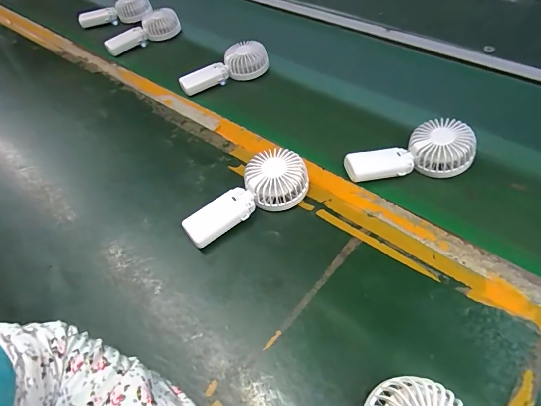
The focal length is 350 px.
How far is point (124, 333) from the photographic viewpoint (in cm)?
39.4

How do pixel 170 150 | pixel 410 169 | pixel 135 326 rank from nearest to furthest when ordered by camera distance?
1. pixel 135 326
2. pixel 410 169
3. pixel 170 150

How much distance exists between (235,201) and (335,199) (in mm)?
141

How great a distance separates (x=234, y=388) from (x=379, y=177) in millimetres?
332

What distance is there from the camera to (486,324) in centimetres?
37.1

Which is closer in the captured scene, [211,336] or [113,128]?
[211,336]

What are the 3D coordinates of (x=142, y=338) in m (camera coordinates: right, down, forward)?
(-0.141, 0.150, 0.386)

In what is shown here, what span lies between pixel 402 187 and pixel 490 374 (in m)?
0.256

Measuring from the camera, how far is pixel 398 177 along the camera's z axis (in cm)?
51.2

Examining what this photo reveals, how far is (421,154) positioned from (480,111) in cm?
21.2

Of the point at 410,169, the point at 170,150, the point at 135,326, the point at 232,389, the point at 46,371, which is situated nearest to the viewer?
the point at 46,371

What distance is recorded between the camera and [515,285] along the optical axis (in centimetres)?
39.5

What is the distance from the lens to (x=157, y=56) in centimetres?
84.9

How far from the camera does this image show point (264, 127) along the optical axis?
72.3cm

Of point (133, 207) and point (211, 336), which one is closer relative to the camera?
point (211, 336)

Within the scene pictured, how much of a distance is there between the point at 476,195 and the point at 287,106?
0.395m

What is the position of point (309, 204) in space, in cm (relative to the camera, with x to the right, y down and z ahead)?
(5.4, 0.2, 48.7)

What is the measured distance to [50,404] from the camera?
284 mm

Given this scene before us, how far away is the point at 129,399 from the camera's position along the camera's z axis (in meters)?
0.287

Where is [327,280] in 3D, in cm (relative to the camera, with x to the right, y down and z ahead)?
(6.7, 9.2, 41.6)

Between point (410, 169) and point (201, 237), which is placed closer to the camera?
point (201, 237)

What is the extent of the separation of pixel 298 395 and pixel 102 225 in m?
0.348

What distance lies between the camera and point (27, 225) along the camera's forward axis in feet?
1.648
